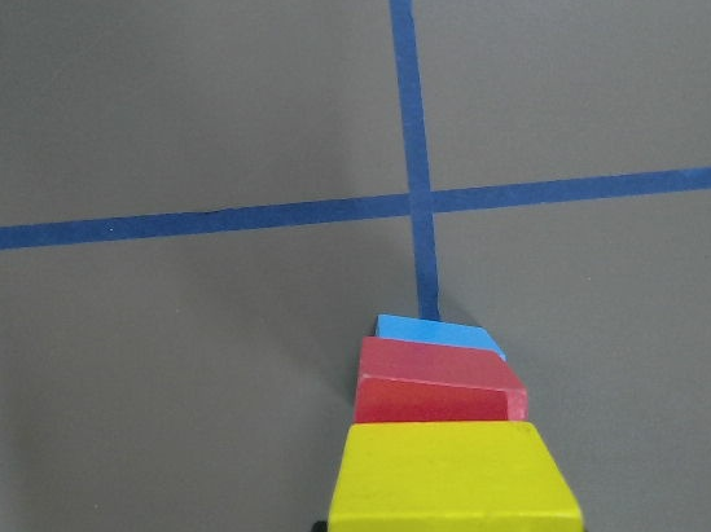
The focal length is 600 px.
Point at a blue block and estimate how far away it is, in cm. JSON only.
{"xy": [435, 333], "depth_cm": 25.1}
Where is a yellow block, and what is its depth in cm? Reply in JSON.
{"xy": [448, 476], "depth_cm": 14.3}
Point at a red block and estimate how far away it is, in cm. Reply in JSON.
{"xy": [435, 381], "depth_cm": 19.3}
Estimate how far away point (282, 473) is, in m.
0.28
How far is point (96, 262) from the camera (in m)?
0.27
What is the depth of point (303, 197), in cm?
26.9
